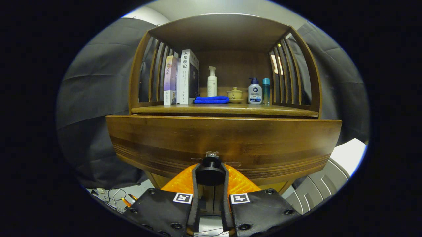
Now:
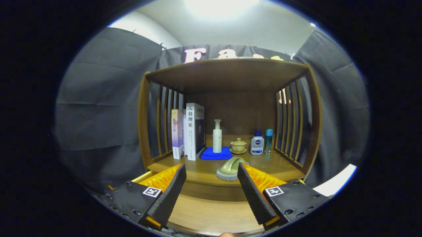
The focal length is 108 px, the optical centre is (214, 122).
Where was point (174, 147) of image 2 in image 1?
[166, 91]
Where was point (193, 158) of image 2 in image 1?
[185, 102]
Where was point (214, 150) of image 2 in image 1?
[209, 96]
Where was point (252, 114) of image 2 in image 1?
[247, 69]
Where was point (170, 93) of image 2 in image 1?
[167, 48]
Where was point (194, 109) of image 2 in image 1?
[189, 54]
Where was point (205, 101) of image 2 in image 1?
[201, 57]
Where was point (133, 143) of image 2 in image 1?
[124, 111]
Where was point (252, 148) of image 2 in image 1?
[250, 96]
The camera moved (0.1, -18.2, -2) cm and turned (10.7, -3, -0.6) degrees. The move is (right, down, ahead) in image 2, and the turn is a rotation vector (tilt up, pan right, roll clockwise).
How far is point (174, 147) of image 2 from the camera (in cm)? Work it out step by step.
In image 1: (166, 91)
Lens distortion: too large to triangulate
Estimated depth ≈ 41.7 cm
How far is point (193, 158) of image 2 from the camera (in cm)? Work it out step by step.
In image 1: (185, 102)
Lens distortion: too large to triangulate
Estimated depth ≈ 41.7 cm
